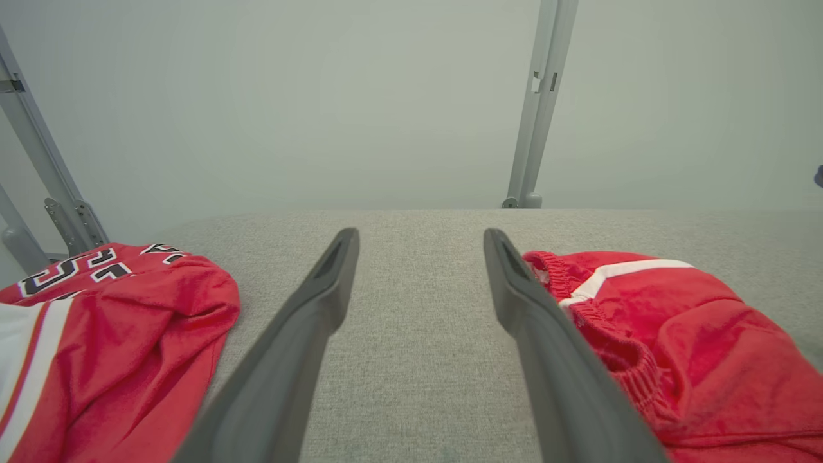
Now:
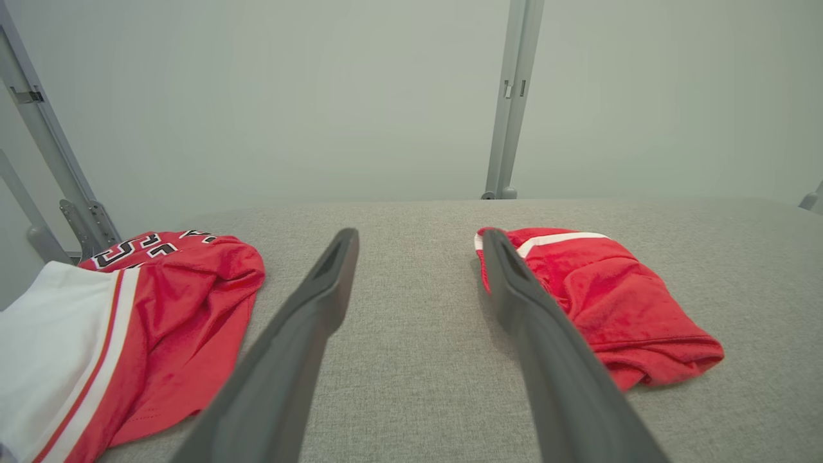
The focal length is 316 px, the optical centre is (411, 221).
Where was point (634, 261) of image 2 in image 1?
[742, 305]
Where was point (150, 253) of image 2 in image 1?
[95, 277]
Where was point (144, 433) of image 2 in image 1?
out of view
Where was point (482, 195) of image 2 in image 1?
[503, 202]
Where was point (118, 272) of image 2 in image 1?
[41, 306]
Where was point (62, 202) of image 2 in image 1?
[47, 201]
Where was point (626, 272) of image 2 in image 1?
[736, 322]
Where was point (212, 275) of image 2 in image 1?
[167, 311]
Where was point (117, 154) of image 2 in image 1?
[104, 150]
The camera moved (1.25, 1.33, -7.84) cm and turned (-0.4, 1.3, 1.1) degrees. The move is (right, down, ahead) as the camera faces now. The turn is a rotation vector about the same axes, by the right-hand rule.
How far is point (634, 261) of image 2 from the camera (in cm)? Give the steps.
In image 1: (742, 305)
Lens distortion: too large to triangulate
Depth by eye ≈ 27.4 cm
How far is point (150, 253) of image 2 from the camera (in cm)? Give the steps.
In image 1: (95, 277)
Lens distortion: too large to triangulate
Depth by eye ≈ 29.6 cm
